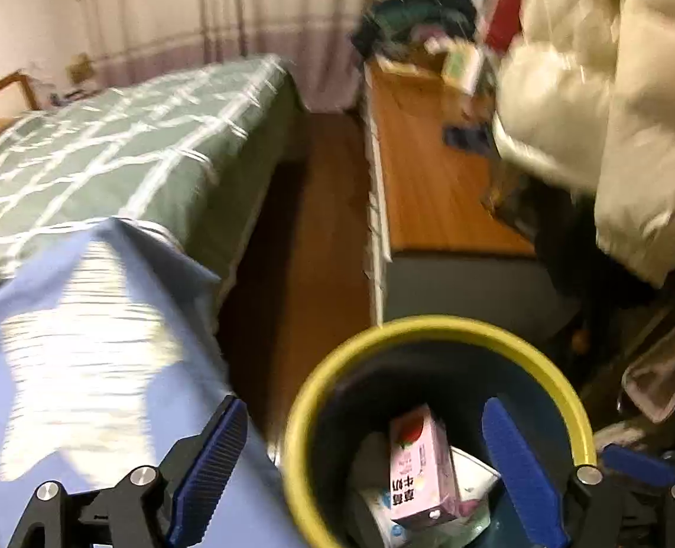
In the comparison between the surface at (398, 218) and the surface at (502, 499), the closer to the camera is the surface at (502, 499).
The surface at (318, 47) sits 233 cm from the camera.
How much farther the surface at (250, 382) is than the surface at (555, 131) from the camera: 82 cm.
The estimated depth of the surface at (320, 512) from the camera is 20 cm.
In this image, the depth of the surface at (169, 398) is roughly 20 cm.
